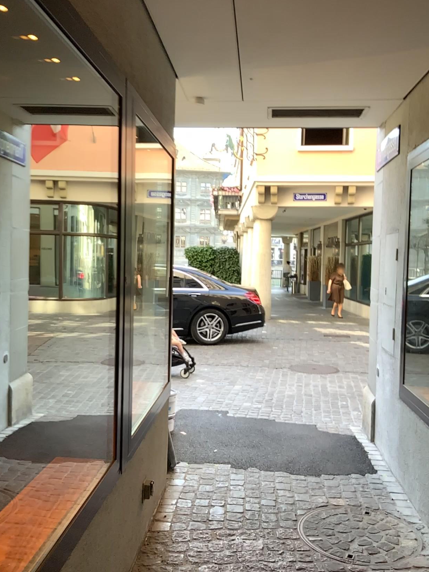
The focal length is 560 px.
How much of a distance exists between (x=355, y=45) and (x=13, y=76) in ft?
5.92

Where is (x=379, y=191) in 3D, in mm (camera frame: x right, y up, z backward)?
(1340, 772, -4529)

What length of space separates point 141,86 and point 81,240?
2.75 feet

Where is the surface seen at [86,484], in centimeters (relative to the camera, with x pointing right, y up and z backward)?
(-46, -71, -201)

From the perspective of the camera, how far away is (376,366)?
4.30 metres

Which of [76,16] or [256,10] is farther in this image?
[256,10]

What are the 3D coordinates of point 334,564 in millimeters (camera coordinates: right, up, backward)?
(588, -1363, -2739)

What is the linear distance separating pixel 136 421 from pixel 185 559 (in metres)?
0.72

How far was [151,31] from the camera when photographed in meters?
2.72

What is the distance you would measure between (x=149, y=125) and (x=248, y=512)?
224cm

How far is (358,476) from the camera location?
12.7ft

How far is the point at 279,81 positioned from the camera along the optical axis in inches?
138

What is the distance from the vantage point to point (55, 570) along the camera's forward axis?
1629mm

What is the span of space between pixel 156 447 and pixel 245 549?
745mm

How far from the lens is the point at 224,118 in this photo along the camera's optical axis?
14.0 feet

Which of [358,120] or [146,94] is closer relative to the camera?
[146,94]

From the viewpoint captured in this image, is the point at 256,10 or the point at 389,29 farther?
the point at 389,29

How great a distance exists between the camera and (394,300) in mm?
4295

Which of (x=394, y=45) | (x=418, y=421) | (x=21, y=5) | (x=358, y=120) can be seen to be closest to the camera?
(x=21, y=5)

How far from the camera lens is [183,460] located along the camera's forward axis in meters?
4.08

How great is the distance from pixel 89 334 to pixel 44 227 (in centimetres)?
47

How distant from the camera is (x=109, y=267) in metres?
2.27

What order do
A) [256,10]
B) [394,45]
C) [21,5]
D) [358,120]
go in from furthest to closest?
[358,120] > [394,45] > [256,10] > [21,5]
